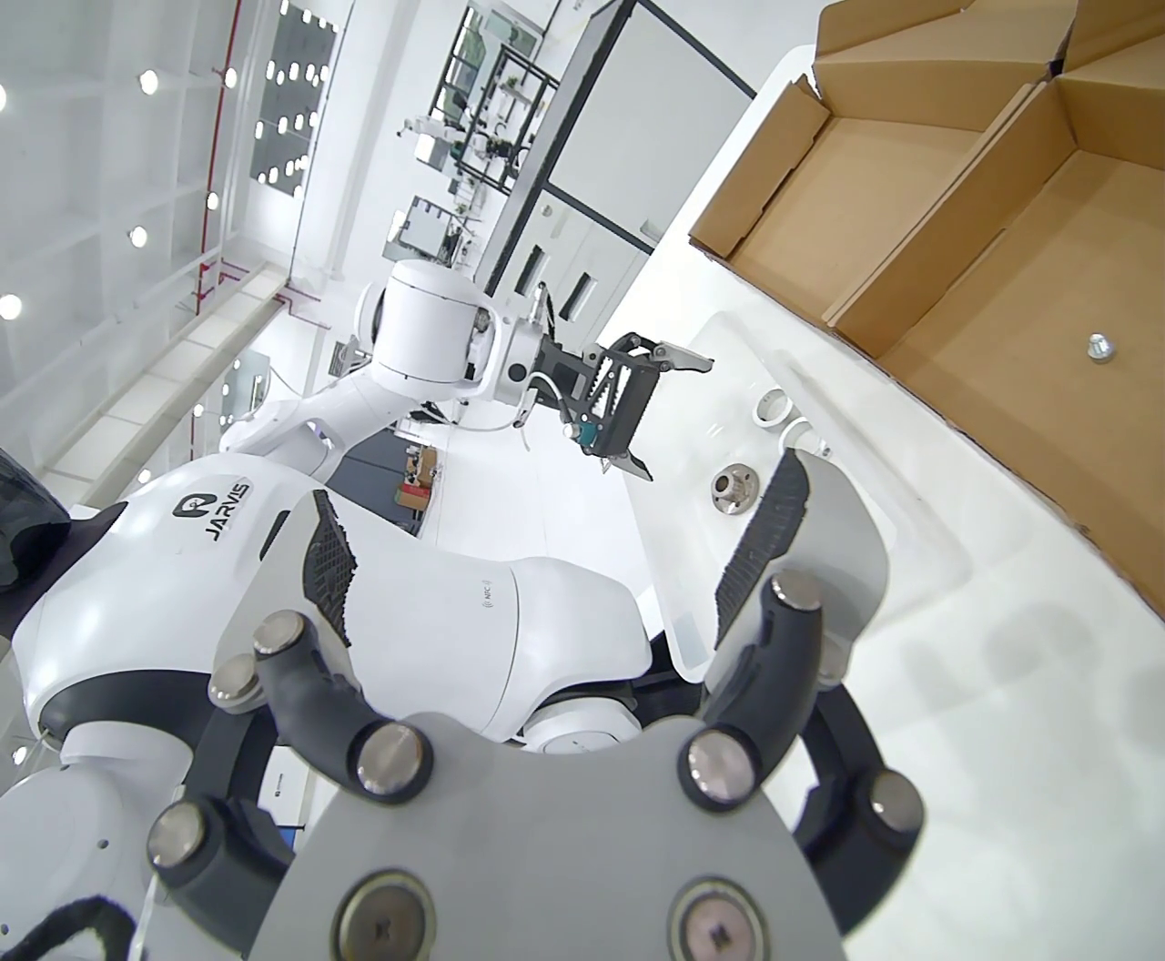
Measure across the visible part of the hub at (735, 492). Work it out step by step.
True size ~ 5.4 cm
Edge pixels: (735, 464), (735, 515)
Size in the image = 515 - 464 = 51 px
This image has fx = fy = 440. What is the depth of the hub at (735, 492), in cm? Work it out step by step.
Distance from the camera = focal length * true size / size in the image = 440 * 5.4 / 51 = 46.6 cm
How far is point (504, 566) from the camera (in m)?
0.579
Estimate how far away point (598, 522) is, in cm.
212.3
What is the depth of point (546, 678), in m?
0.488
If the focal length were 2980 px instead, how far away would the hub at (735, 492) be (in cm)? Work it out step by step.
Distance from the camera = focal length * true size / size in the image = 2980 * 5.4 / 51 = 315.5 cm
